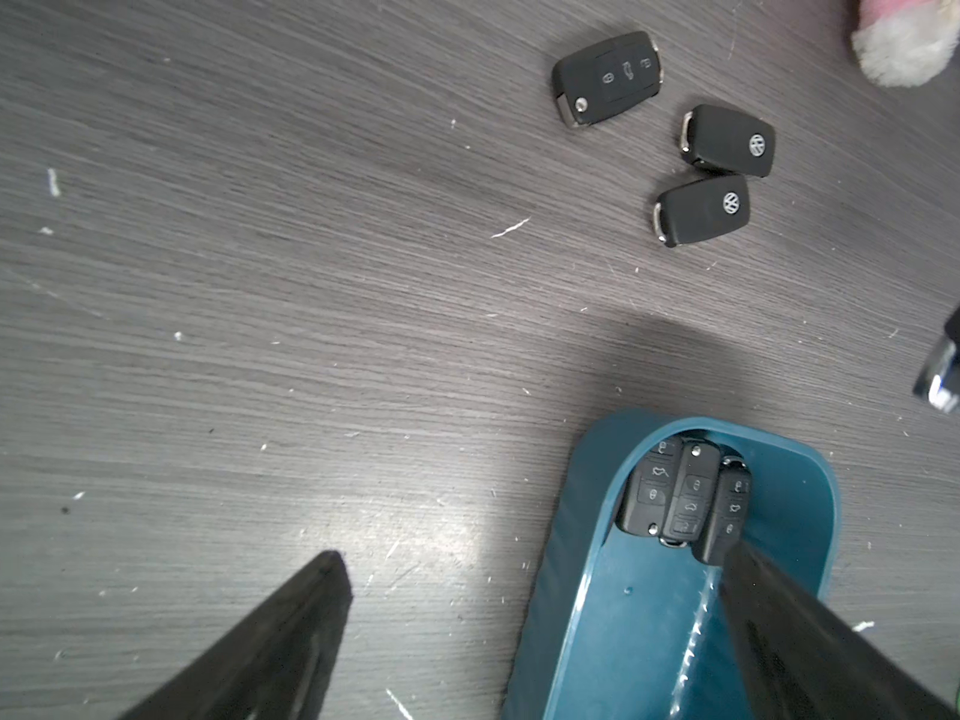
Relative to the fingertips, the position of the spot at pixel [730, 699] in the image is lower.
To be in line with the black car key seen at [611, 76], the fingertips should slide 1.7 inches to the right.
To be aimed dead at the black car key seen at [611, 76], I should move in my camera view up.
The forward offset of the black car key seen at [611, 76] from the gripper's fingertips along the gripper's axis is 7.6 inches.
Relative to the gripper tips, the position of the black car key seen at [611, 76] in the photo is higher.
